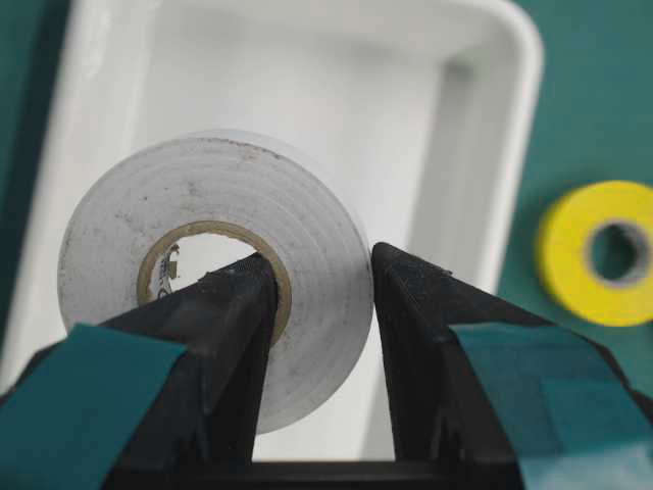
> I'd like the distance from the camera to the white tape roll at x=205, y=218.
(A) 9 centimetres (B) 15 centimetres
B
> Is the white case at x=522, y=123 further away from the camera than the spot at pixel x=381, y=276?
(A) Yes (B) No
A
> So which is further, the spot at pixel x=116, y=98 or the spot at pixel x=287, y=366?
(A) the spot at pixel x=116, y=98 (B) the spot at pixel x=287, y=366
A
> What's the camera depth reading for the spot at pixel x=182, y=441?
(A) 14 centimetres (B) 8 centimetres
B
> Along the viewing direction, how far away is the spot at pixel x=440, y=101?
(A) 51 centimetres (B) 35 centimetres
B
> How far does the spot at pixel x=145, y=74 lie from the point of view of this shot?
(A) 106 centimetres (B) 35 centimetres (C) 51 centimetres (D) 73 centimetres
B
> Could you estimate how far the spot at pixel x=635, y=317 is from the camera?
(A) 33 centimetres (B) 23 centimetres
A
